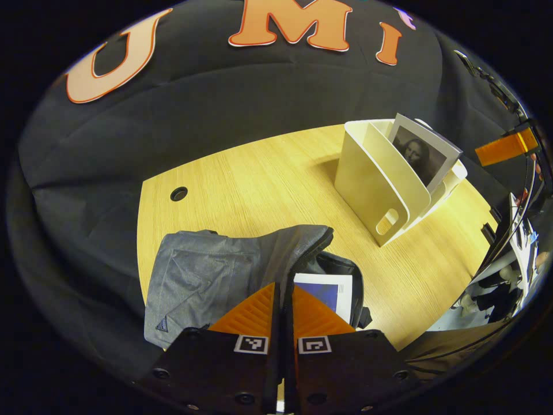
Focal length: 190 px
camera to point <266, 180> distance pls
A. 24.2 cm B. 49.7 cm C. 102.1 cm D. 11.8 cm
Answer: B
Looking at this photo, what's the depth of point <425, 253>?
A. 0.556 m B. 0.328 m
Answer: B
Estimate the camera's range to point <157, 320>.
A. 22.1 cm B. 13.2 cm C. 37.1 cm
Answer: A
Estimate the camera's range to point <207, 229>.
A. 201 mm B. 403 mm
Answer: B
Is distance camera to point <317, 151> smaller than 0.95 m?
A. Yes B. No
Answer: A
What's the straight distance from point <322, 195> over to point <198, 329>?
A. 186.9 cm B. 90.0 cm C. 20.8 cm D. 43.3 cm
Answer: D
